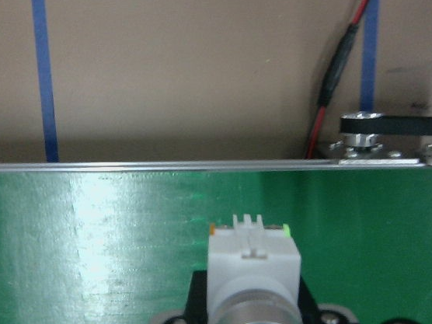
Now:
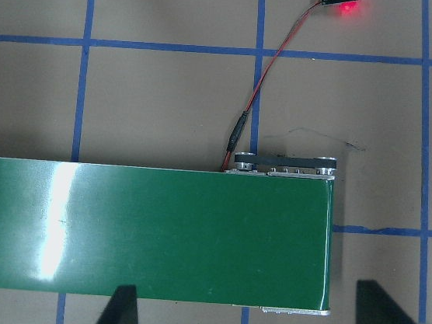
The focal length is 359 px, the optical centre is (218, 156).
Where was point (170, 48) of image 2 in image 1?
out of view
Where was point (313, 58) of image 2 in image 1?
out of view
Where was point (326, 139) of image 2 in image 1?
out of view
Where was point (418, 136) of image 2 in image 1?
out of view
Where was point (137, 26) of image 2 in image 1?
out of view
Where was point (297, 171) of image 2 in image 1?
out of view
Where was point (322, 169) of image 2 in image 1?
out of view
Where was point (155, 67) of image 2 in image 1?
out of view
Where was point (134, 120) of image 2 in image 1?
[143, 63]
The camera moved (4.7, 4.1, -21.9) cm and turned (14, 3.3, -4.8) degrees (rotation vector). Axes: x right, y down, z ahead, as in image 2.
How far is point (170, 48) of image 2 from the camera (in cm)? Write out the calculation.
Match in image 1: out of view, so can't triangulate
Depth ≈ 50.2 cm
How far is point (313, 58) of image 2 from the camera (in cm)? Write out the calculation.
Match in image 1: out of view, so can't triangulate
Depth ≈ 50.3 cm
